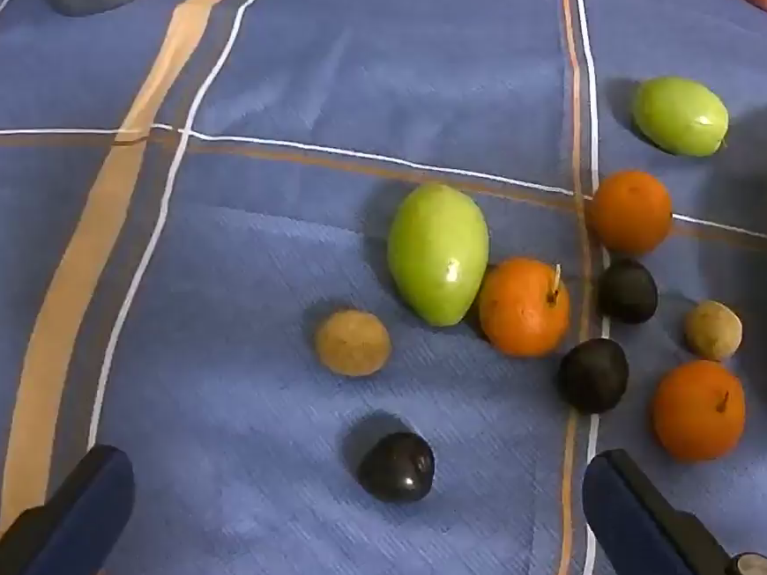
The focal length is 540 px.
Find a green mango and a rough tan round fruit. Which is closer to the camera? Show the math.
Green mango: at (679, 114), depth ≈ 21.2 cm
Rough tan round fruit: at (351, 341), depth ≈ 18.7 cm
Depths: 18.7 < 21.2
Answer: rough tan round fruit
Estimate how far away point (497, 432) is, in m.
0.192
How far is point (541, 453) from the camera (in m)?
0.188
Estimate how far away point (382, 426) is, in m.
0.196
